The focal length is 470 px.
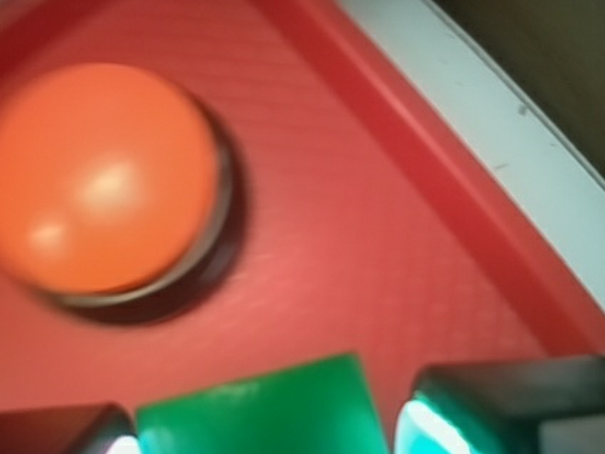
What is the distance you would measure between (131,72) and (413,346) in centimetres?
12.5

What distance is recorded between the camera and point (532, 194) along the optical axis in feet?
0.61

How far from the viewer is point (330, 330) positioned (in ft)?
0.53

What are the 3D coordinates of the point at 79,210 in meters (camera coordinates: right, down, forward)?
(-0.060, -0.005, 0.125)

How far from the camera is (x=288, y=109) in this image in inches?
7.03

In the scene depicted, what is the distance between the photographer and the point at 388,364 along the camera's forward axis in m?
0.16

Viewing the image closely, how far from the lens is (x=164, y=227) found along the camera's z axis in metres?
0.13

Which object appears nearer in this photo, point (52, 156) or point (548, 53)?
point (52, 156)

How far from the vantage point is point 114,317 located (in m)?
0.15

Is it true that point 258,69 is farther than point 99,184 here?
Yes

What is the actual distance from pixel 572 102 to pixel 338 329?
128 millimetres

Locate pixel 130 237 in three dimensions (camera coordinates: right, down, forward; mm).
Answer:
(-47, 3, 126)

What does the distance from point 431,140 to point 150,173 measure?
0.301 feet

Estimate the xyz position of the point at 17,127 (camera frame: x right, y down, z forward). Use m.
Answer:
(-0.081, -0.029, 0.130)

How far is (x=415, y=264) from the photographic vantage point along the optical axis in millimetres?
167

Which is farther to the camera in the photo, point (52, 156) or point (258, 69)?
point (258, 69)

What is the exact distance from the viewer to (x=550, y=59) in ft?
0.61

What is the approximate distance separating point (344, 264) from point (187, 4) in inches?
4.63

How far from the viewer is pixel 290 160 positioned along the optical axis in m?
0.17

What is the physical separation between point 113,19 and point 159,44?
0.02m

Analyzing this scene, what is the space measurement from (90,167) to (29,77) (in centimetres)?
8.0
